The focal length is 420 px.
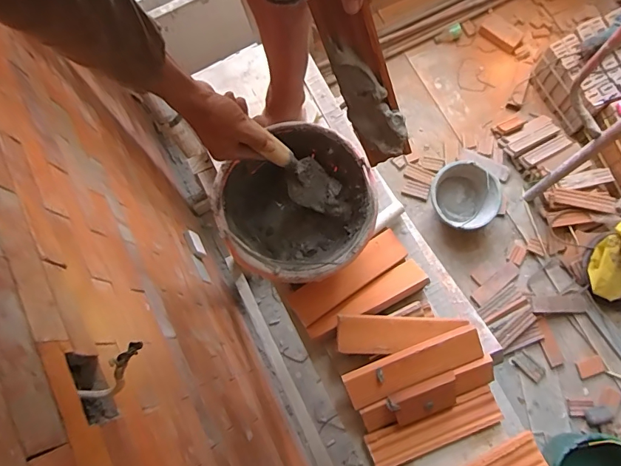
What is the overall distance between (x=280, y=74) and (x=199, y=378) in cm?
66.4

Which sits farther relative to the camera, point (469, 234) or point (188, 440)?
point (469, 234)

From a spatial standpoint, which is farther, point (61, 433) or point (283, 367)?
point (283, 367)

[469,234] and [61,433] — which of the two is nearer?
[61,433]

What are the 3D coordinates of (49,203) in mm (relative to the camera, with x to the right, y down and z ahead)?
(-425, -49, 729)

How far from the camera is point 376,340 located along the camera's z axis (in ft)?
2.229

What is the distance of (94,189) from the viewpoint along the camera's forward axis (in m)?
0.957

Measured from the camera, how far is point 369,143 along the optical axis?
561mm

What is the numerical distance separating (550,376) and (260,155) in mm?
1558

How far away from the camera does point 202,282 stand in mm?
1429

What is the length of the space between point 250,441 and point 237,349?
0.402 metres

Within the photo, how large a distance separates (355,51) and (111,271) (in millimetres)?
613

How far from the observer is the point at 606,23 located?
69.40 inches

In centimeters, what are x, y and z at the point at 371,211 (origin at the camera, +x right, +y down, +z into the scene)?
(9.4, -3.3, 63.8)

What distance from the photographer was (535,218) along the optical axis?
1761mm

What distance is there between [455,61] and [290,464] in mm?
1836

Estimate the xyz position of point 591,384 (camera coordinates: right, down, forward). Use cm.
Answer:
(108.7, 58.6, 155.8)

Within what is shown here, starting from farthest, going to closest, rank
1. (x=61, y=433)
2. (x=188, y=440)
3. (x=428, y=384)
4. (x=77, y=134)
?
(x=77, y=134)
(x=188, y=440)
(x=428, y=384)
(x=61, y=433)

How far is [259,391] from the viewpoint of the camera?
140.4cm

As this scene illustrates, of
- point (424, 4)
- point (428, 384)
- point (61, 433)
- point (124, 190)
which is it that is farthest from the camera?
point (424, 4)

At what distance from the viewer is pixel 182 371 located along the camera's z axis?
0.893m

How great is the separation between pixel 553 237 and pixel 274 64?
153.0cm

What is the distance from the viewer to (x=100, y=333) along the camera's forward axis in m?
0.681
